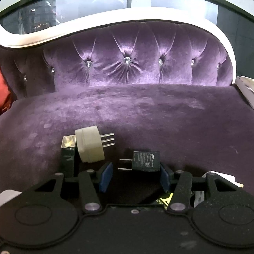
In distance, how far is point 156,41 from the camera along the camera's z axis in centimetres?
31.3

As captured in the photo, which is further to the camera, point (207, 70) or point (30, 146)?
point (207, 70)

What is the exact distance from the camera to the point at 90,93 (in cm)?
30.7

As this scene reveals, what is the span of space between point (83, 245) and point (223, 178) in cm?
8.5

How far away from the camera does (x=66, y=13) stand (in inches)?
15.92

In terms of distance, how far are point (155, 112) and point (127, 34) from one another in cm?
20.9

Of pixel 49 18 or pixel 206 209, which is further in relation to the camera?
pixel 49 18

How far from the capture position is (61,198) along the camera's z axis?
5.8 centimetres

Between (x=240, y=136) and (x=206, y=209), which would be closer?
(x=206, y=209)

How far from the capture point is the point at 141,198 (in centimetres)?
13.3

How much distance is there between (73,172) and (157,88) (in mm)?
260

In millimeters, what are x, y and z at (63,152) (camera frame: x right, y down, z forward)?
(-74, 29, 158)

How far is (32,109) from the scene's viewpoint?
27.1 cm

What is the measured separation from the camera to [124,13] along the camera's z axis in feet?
0.94

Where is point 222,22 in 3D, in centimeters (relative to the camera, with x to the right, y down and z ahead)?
(47.0, -53.4, 47.2)

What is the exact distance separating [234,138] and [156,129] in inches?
5.28

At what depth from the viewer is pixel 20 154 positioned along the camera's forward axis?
17.4 cm
